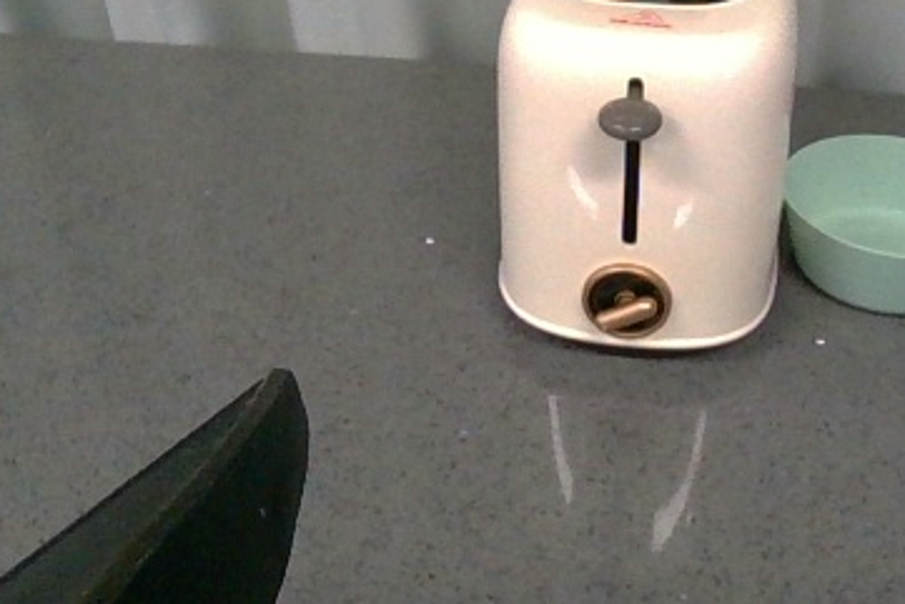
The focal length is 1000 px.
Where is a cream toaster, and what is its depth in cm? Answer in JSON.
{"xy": [643, 106], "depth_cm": 37.4}
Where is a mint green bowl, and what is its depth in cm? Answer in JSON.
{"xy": [898, 224], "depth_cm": 56.6}
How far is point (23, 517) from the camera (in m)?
0.39
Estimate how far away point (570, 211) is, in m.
0.42
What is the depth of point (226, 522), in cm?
8.3
